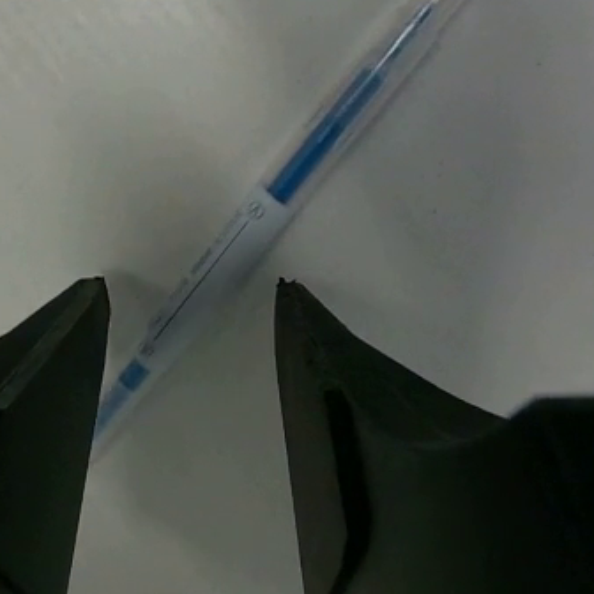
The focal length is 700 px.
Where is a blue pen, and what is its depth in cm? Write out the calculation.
Pixel: (264, 214)
Endpoints: (246, 196), (285, 227)
Span in the image = sqrt((285 - 246)^2 + (227 - 196)^2) = 50 px
Actual span: about 1.1 cm
Depth = focal length * actual span / span in the image = 700 * 1.1 / 50 = 15.4 cm
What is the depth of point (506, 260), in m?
0.148
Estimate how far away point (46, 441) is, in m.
0.104
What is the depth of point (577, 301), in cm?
15.0
